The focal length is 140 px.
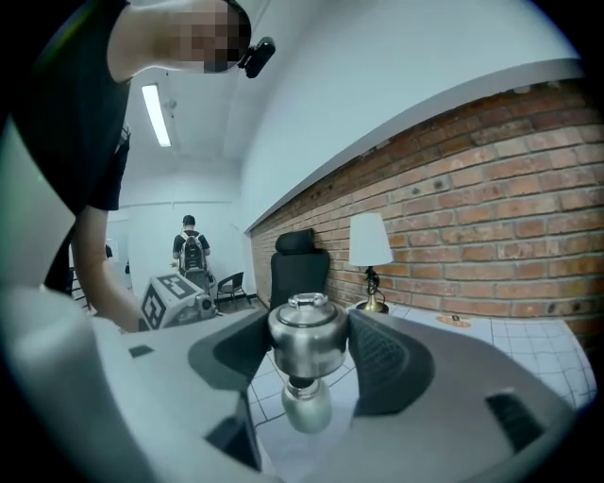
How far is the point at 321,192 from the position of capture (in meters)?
0.895

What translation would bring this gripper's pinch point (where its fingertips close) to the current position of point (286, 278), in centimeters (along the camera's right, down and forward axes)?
(-13.4, 23.2, 88.6)

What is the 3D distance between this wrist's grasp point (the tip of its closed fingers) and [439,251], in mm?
535

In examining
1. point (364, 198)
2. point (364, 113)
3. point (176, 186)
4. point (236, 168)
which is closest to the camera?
point (364, 113)

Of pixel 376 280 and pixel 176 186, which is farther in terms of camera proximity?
pixel 176 186

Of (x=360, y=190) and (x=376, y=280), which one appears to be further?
(x=360, y=190)

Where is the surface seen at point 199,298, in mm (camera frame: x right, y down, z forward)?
(-165, 93, 182)

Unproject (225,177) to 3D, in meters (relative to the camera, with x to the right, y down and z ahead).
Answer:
(-1.839, -1.387, 2.845)

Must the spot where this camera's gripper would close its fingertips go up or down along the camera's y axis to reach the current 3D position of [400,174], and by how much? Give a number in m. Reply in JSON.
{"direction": "up", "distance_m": 0.308}

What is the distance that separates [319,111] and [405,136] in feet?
1.578

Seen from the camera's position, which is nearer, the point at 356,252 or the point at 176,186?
the point at 356,252

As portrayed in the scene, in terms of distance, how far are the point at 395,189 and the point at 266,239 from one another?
1709 millimetres

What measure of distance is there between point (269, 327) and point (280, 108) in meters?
1.622

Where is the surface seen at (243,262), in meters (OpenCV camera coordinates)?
(-1.338, 0.507, 2.860)

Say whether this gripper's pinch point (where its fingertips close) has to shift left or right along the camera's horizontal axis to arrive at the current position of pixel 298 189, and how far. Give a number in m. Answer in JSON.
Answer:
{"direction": "left", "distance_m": 0.044}

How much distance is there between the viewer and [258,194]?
168.9 centimetres

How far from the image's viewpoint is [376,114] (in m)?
0.386

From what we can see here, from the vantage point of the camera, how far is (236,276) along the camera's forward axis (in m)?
2.223

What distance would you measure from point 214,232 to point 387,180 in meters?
3.036

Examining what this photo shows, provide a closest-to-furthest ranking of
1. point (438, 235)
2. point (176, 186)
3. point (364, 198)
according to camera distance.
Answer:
1. point (438, 235)
2. point (364, 198)
3. point (176, 186)

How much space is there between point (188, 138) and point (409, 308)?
3702 millimetres

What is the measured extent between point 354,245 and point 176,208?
3287 mm

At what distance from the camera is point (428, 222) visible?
1.336ft

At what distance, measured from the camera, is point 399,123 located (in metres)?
0.358

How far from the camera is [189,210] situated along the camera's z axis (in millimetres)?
2358

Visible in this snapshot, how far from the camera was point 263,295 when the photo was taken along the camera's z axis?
2360 millimetres

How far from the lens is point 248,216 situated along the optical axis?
88.89 inches
